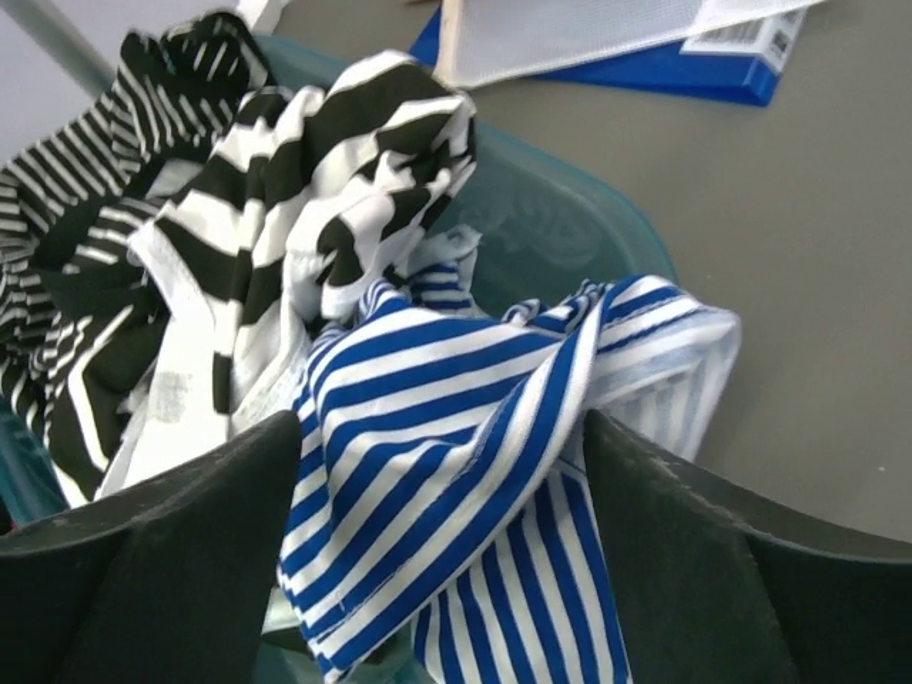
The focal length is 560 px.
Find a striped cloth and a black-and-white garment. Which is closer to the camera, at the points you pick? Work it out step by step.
Striped cloth: at (442, 519), depth ≈ 12.7 cm
Black-and-white garment: at (321, 188), depth ≈ 21.0 cm
Compare the depths: 12.7 < 21.0
Answer: striped cloth
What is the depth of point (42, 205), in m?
0.318
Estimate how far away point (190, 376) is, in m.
0.204
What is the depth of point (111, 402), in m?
0.210
